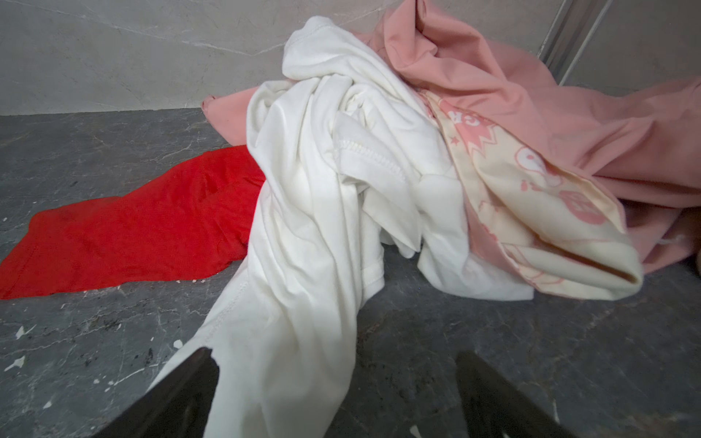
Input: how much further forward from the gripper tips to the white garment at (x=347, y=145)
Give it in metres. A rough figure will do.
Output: 0.08 m.
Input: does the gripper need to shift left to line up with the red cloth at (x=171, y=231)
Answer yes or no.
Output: Yes.
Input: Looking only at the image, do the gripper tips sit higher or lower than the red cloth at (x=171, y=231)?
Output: Lower.
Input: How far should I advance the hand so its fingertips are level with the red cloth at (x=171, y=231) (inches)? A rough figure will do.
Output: 5 in.
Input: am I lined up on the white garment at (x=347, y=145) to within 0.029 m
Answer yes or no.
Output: No.
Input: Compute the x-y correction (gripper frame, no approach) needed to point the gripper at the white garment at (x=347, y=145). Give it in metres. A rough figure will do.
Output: Right 0.01 m, up 0.06 m.
